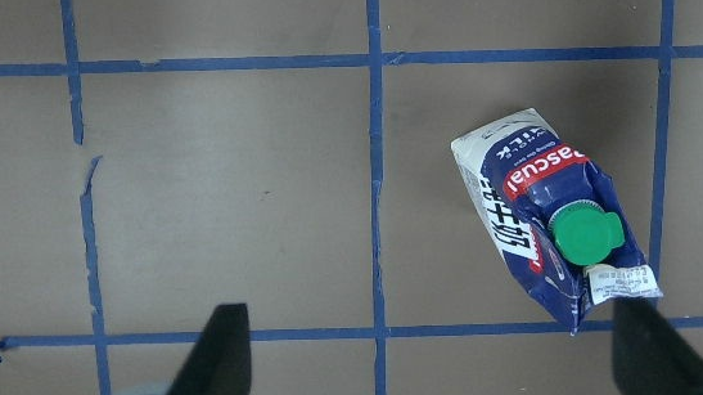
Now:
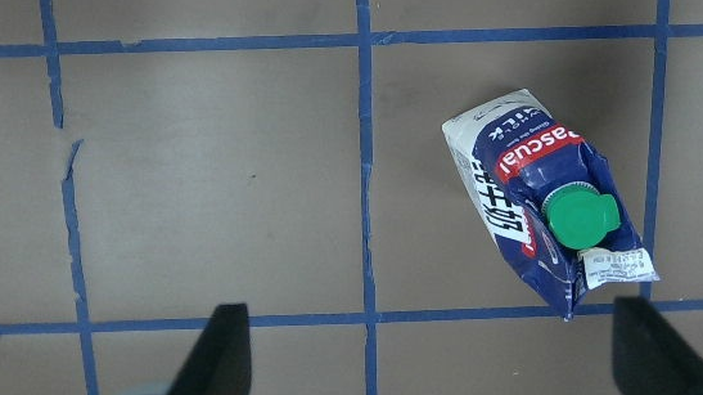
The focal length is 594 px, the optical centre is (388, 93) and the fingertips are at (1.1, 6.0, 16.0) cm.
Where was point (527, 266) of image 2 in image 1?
[534, 282]
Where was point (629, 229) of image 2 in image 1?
[633, 246]
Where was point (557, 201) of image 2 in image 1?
[563, 218]
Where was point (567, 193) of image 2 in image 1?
[572, 211]
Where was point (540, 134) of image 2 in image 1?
[546, 153]
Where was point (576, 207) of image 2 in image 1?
[581, 225]
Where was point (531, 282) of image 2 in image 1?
[538, 297]
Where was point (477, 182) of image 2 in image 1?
[485, 199]
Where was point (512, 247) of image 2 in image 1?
[519, 263]
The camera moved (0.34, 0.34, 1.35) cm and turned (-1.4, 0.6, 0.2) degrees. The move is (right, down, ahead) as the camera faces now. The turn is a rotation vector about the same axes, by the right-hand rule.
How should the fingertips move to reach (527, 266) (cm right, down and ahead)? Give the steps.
Same point in image 1: (534, 282)
Lens distortion: small
Corrected for the turn = (534, 282) rotated by (1.4, -0.6, -0.2) degrees = (527, 265)
Parallax in y = 265 - 266 = -1 px, too small to triangulate
Depth by eye: about 35.0 cm
Right of the camera = (x - centre x) * depth / focal length = (527 - 388) * 35.0 / 594 = 8.2 cm
Down from the camera = (y - centre y) * depth / focal length = (266 - 93) * 35.0 / 594 = 10.2 cm
From the fingertips = (right, down, depth) - fingertips = (8.2, 10.2, 35.0) - (1.1, 6.0, 16.0) = (7.1, 4.2, 19.0) cm
Would closing now pinch that exact spot? no
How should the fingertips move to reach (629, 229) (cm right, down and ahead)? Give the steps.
Same point in image 1: (633, 246)
Lens distortion: small
Corrected for the turn = (633, 246) rotated by (1.4, -0.6, -0.2) degrees = (625, 229)
Parallax in x = 625 - 629 = -4 px, too small to triangulate
Depth by eye: about 30.1 cm
Right of the camera = (x - centre x) * depth / focal length = (629 - 388) * 30.1 / 594 = 12.2 cm
Down from the camera = (y - centre y) * depth / focal length = (229 - 93) * 30.1 / 594 = 6.9 cm
From the fingertips = (right, down, depth) - fingertips = (12.2, 6.9, 30.1) - (1.1, 6.0, 16.0) = (11.1, 0.9, 14.1) cm
Would closing now pinch that exact spot? no
